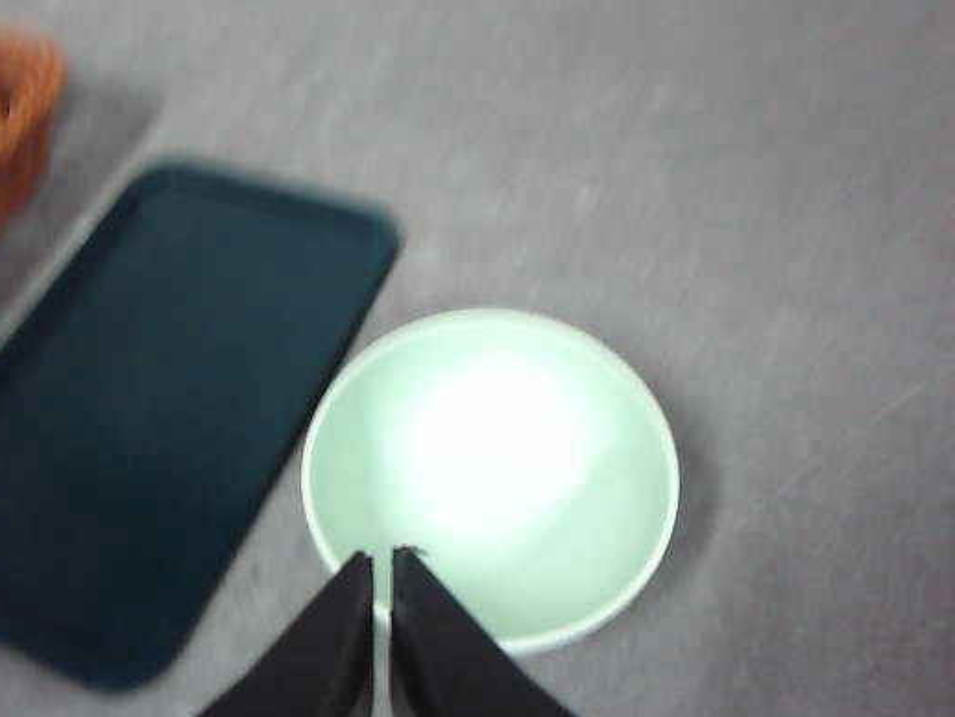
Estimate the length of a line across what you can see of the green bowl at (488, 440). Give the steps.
True span ~ 13.6 cm
Opposite edges: (313, 423), (671, 525)
Apparent span = sqrt((671 - 313)**2 + (525 - 423)**2) = 372 px
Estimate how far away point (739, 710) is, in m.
0.305
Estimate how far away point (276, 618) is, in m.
0.341
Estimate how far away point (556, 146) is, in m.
0.458
